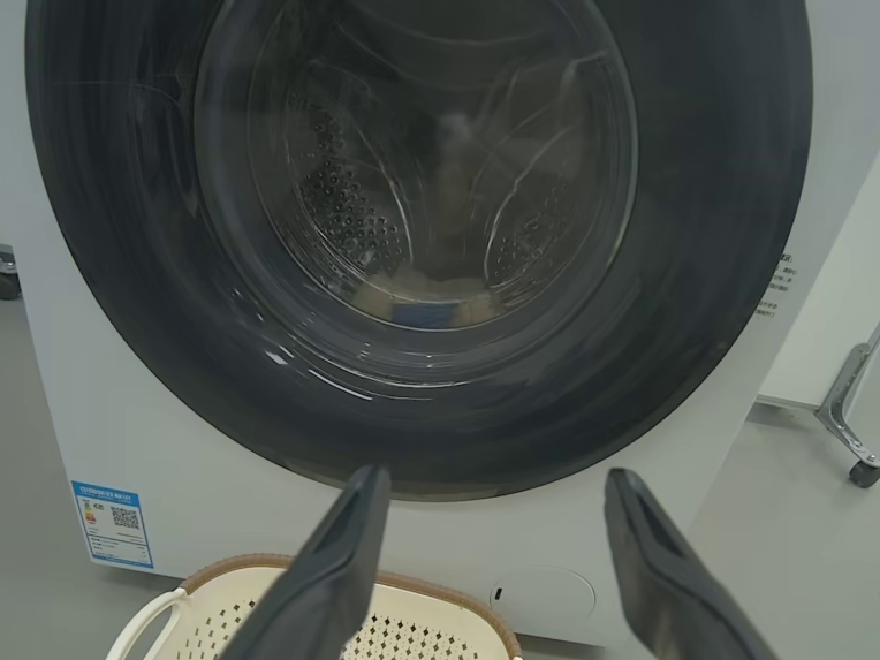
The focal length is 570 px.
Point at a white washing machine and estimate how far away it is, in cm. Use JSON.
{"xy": [404, 217], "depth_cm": 42.2}
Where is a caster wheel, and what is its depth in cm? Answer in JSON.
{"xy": [865, 473], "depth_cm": 107.6}
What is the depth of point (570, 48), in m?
0.335
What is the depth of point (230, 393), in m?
0.424
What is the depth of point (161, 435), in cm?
48.2
